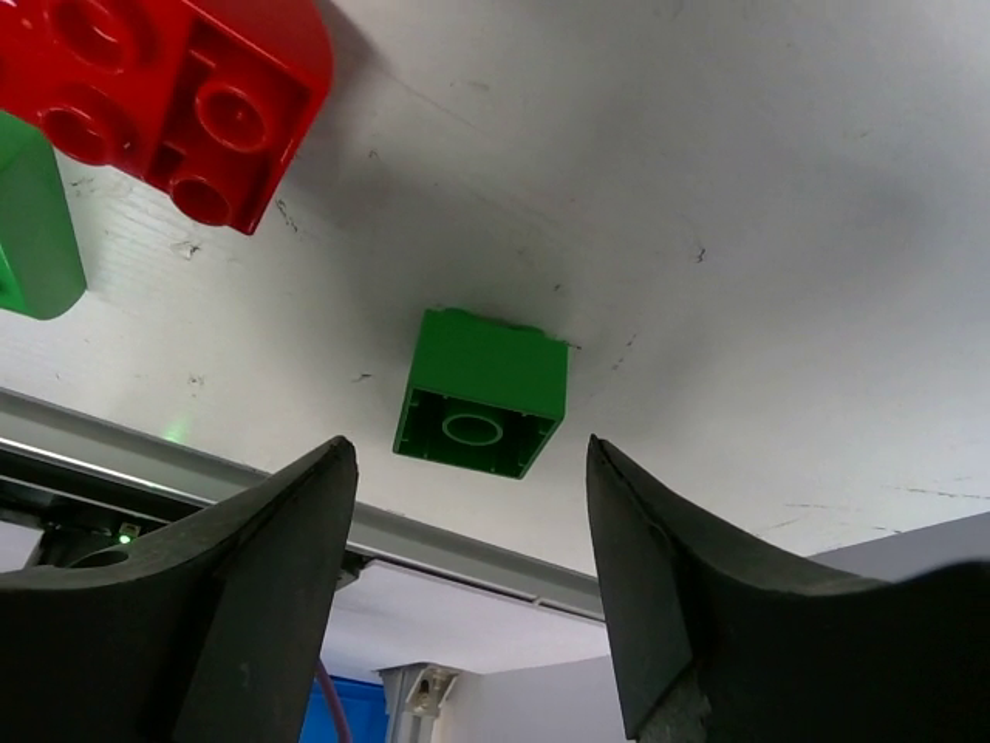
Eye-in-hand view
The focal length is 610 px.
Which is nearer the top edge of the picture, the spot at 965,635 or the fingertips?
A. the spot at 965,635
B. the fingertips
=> B
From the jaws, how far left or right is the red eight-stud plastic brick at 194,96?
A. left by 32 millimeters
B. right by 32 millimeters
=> A
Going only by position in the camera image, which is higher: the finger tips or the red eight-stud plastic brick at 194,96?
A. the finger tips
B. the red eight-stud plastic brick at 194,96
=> B
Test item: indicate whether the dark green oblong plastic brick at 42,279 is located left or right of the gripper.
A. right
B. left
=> B
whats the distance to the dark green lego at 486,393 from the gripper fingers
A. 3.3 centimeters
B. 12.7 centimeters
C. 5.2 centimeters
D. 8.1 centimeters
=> A
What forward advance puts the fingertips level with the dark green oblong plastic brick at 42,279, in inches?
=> 0.3 inches
